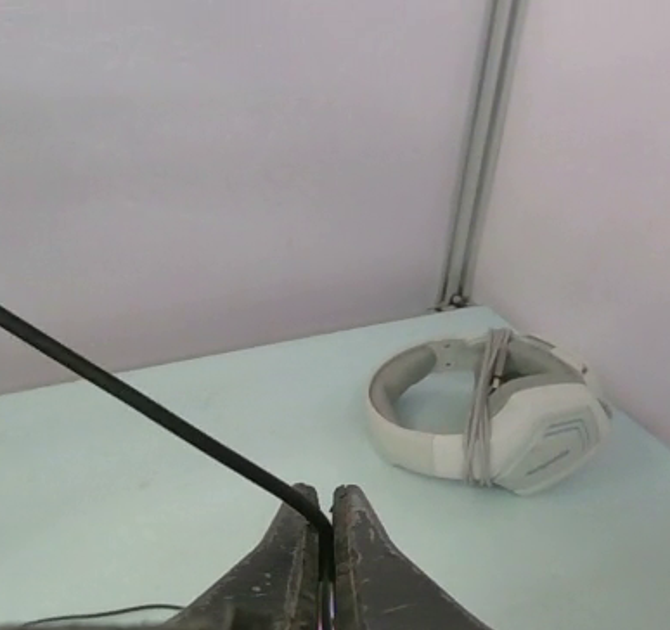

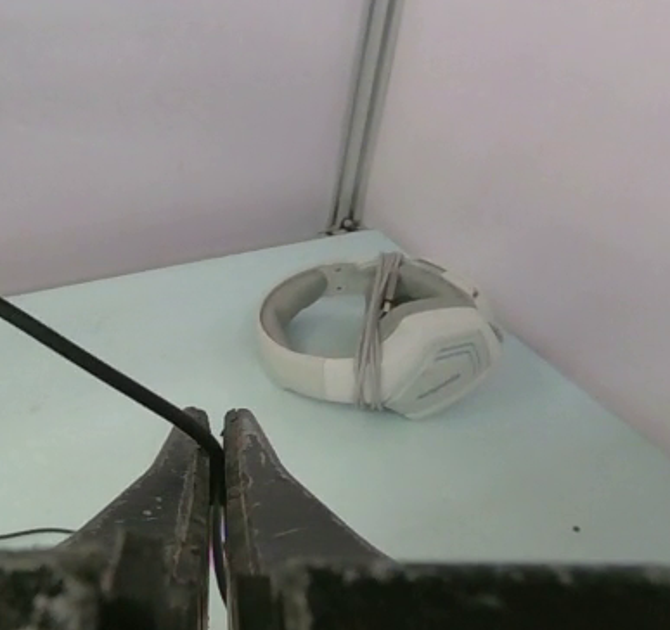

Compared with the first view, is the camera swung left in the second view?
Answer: No
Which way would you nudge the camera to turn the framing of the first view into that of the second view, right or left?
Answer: Right
